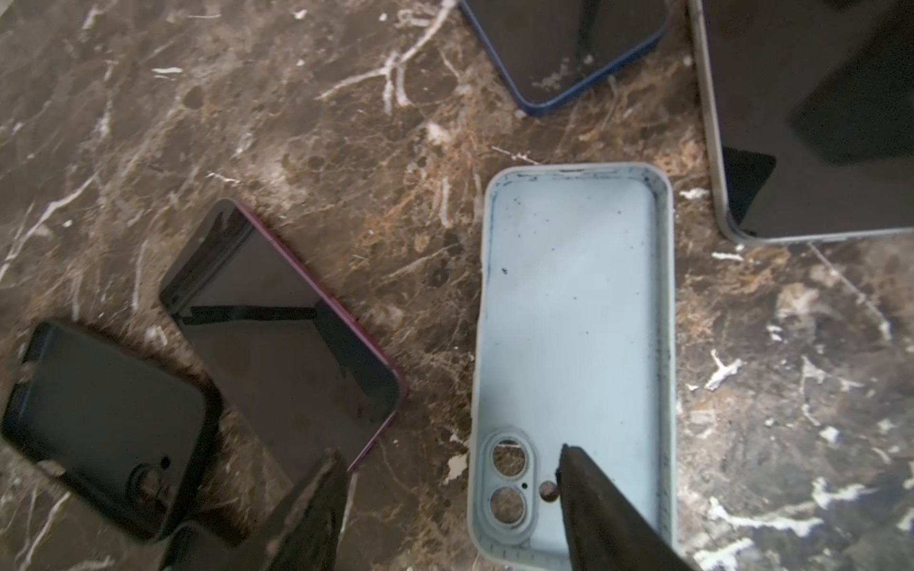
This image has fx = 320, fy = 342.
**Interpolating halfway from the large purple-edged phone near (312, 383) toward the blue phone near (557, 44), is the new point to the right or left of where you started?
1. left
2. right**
2

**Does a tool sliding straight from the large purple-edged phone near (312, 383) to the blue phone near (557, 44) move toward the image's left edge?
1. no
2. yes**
1

